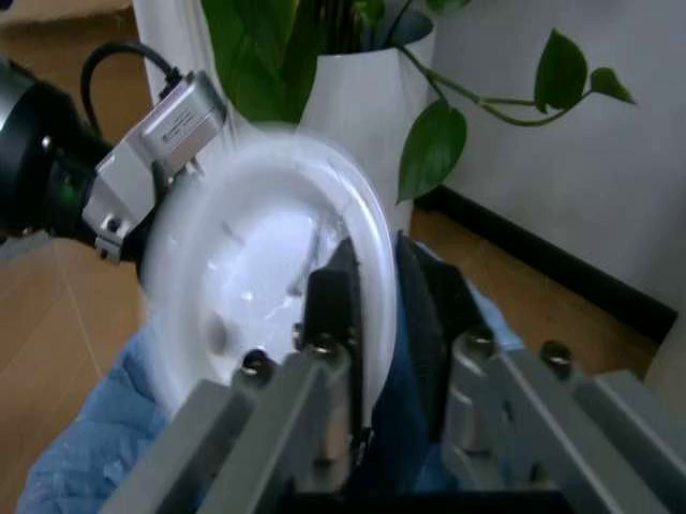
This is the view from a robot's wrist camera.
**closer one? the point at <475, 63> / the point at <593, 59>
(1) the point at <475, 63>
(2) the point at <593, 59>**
2

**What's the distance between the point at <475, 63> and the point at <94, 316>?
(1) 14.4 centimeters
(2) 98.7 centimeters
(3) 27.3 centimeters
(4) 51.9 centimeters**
2

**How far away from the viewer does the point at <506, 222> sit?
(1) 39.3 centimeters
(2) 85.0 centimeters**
2

